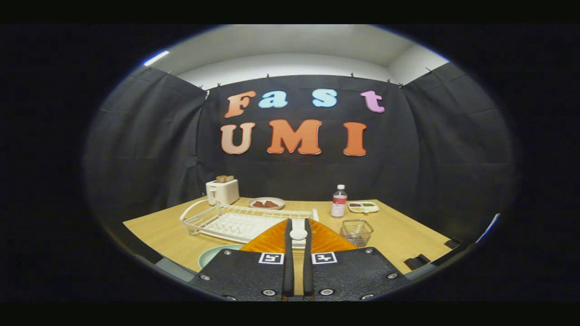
The desk at (408, 226) and the white dish rack at (227, 221) sit about 28.0 inches from each other.
In the real scene, the surface at (353, 79) and the surface at (279, 111) are separated by 26.8 inches, point to point.
From the surface at (365, 122) to the surface at (314, 108) it is 14.6 inches.
